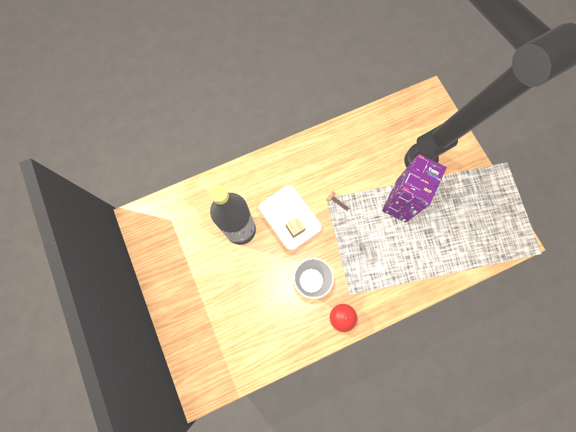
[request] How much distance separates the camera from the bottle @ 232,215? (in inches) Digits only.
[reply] 27.7
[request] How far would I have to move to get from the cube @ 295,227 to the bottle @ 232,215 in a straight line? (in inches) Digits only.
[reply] 5.5
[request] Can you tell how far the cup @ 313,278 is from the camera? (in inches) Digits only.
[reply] 35.1
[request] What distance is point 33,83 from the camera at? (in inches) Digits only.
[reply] 72.8
